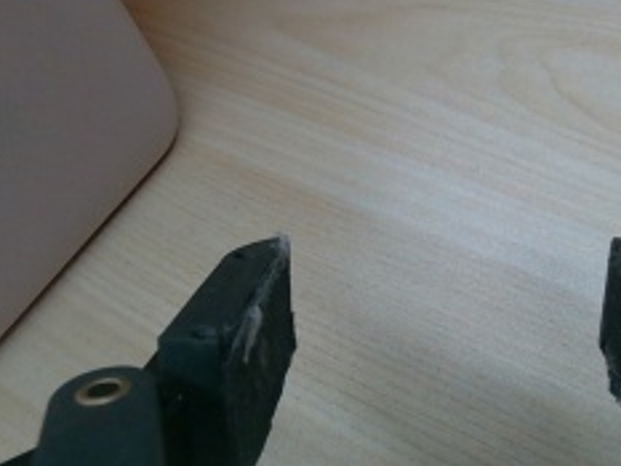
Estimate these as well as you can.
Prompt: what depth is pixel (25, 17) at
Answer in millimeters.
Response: Roughly 131 mm.

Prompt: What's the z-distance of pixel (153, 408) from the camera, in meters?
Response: Approximately 0.065 m.

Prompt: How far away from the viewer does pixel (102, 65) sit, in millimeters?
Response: 150 mm from the camera.

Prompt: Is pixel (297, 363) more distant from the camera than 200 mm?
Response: no

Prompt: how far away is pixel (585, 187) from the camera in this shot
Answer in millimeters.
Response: Estimated at 140 mm.

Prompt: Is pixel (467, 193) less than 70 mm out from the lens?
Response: no

